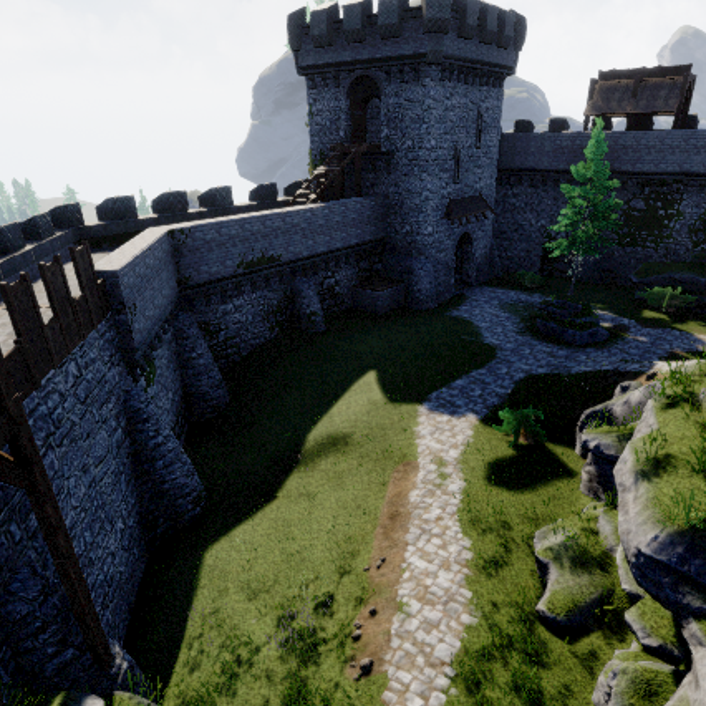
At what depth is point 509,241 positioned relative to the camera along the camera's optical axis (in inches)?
1831

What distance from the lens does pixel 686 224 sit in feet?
125

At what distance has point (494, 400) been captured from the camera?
2223 cm

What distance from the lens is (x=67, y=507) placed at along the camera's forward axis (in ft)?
40.7

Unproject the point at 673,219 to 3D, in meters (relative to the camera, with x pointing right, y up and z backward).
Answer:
(22.97, 9.33, -38.42)

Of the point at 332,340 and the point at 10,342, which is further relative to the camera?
the point at 332,340

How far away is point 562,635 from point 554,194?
38850 millimetres

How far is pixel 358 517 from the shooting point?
663 inches

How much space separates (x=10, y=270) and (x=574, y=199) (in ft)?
105

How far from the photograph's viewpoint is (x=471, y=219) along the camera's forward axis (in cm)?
3948

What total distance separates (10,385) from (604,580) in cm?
1253

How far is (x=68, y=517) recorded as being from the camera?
12426mm

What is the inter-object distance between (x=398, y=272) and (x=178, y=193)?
14.6m

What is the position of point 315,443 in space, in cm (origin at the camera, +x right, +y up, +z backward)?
(-150, -379, -2154)

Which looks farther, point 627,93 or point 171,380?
point 627,93

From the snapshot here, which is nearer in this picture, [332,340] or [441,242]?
[332,340]

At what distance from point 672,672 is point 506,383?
16.1m

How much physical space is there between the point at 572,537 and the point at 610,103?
121 ft

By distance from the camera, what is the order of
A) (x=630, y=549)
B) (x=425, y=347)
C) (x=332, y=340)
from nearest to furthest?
(x=630, y=549) → (x=425, y=347) → (x=332, y=340)

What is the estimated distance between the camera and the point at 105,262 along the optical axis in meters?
17.7

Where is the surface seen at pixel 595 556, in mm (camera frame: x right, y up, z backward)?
(5987, -5010, -12299)

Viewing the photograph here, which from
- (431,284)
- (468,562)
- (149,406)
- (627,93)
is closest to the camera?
(468,562)

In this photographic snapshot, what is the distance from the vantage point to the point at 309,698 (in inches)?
419
